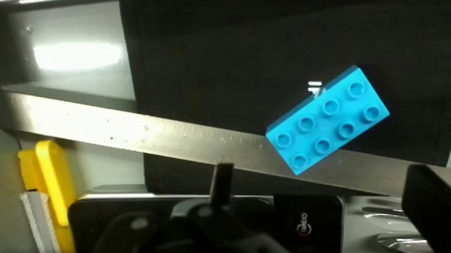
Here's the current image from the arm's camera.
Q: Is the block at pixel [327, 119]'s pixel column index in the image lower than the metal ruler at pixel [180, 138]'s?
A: No
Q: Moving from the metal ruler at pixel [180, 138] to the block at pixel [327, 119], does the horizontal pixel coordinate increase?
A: Yes
